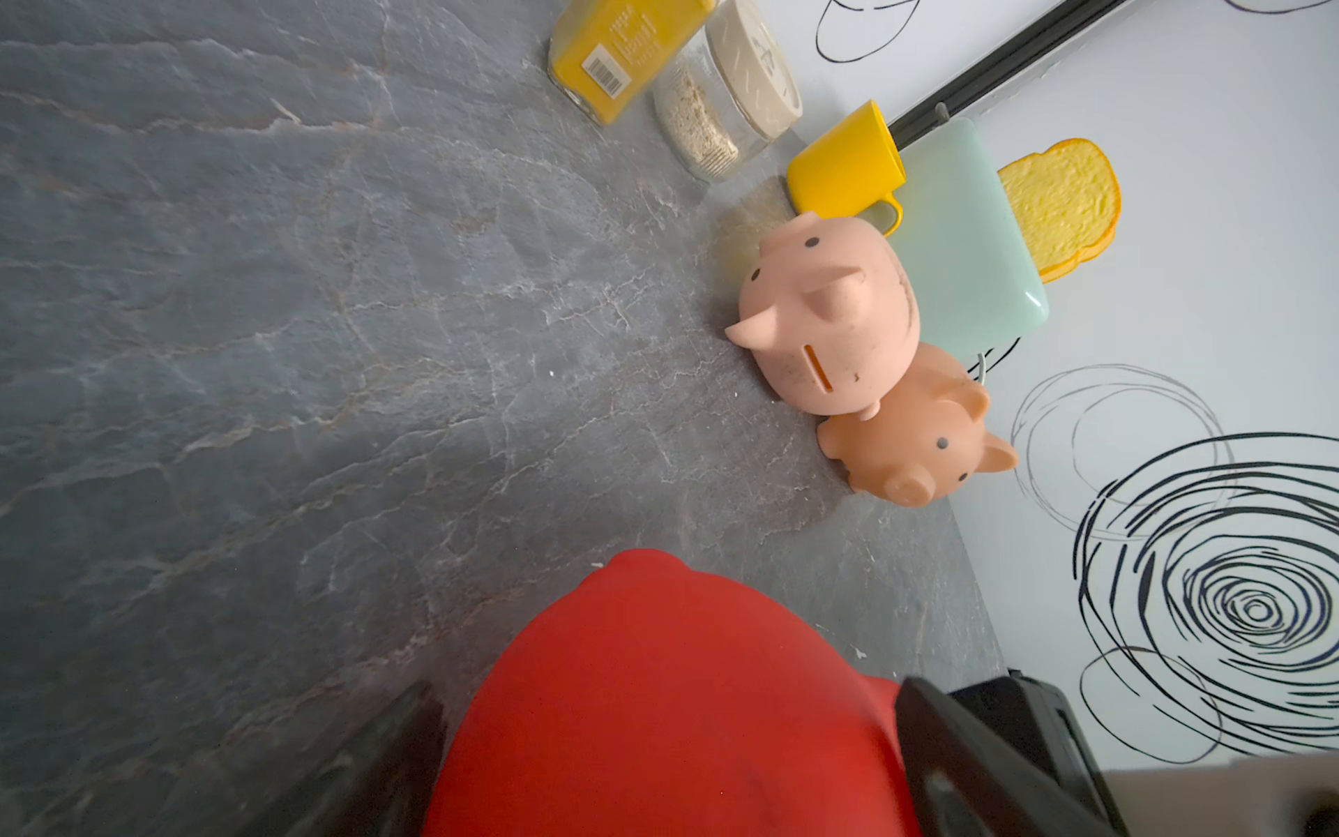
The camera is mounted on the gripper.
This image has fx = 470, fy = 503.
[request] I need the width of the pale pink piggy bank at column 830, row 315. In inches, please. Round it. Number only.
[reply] 4
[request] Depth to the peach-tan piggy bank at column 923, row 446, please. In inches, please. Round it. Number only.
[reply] 12
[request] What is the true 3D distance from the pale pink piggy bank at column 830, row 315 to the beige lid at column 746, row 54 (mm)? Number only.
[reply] 155
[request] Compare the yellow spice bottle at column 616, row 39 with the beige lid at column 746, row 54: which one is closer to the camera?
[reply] yellow spice bottle
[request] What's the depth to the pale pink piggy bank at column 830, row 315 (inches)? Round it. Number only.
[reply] 10
